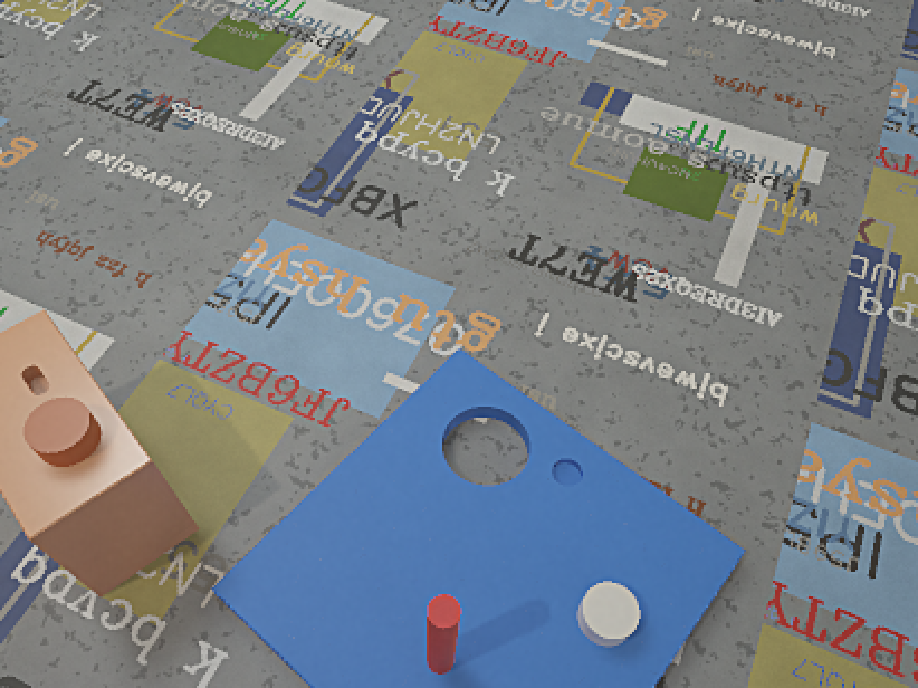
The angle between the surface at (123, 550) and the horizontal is 90°.
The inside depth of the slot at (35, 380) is 0.6cm.
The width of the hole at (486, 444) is 3.4cm.
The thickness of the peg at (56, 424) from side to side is 1.9cm.
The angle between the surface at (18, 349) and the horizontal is 0°.
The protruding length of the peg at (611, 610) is 1.0cm.
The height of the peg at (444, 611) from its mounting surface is 5.9cm.
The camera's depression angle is 55°.
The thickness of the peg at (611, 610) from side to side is 1.9cm.
